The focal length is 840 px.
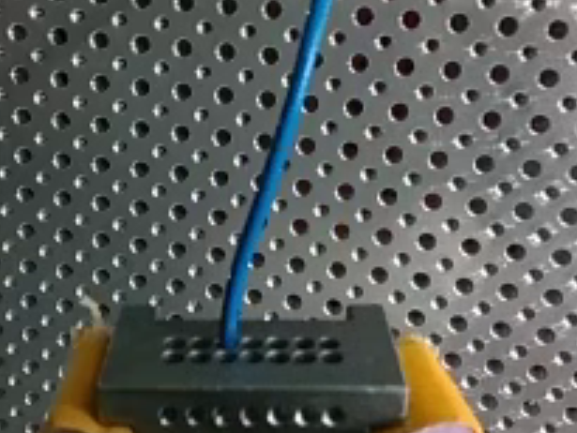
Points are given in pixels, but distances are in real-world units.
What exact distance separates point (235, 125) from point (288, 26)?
51 mm

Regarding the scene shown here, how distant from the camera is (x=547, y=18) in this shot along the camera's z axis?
36.2 centimetres

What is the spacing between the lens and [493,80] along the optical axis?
0.38m

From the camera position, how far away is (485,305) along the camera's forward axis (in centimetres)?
41.1

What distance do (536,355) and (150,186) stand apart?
203 millimetres

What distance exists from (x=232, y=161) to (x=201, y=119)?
2.5 cm

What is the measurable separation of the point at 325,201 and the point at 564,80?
0.12 m

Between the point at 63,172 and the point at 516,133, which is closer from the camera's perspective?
the point at 516,133

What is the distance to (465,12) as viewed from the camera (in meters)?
0.37

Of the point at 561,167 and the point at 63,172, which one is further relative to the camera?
the point at 63,172

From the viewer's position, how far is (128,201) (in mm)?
414

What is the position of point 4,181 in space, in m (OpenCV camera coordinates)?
(-0.143, -0.018, 0.420)

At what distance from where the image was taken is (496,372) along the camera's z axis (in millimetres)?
419

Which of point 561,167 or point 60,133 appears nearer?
point 561,167

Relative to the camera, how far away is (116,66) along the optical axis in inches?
15.55

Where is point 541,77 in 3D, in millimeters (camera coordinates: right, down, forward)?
(108, -60, 374)

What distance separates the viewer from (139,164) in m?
0.41
